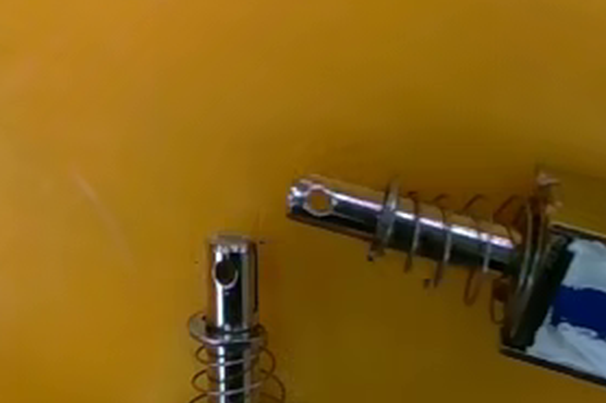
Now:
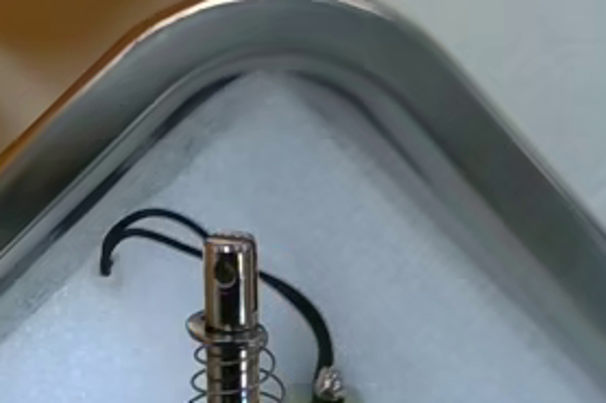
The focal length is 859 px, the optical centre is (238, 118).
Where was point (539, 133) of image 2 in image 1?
out of view
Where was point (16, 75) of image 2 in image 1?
out of view
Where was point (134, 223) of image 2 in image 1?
out of view
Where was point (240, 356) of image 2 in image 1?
moved
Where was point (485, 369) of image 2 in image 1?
out of view
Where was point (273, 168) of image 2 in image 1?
out of view
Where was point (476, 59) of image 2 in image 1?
out of view
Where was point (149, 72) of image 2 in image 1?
out of view
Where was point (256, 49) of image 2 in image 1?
out of view
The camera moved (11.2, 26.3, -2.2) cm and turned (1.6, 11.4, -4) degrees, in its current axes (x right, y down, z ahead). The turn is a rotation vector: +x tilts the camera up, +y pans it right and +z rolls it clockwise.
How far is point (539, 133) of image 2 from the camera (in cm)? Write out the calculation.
Match in image 1: out of view, so can't triangulate
Estimated depth ≈ 17.5 cm
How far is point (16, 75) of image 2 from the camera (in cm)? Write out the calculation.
Match in image 1: out of view, so can't triangulate
Estimated depth ≈ 16.8 cm
